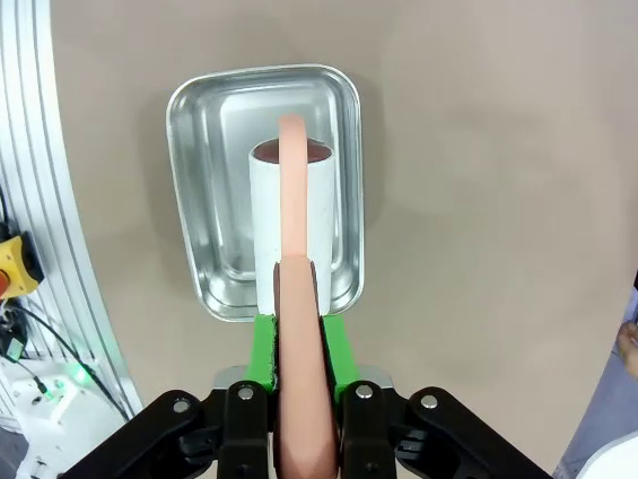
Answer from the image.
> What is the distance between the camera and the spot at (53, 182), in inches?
18.1 in
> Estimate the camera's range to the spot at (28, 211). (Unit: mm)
473 mm
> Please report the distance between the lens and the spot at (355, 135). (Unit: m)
0.265 m
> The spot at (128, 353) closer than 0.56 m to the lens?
yes
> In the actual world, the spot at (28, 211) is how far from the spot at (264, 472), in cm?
56.4 cm
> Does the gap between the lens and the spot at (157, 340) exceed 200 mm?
yes
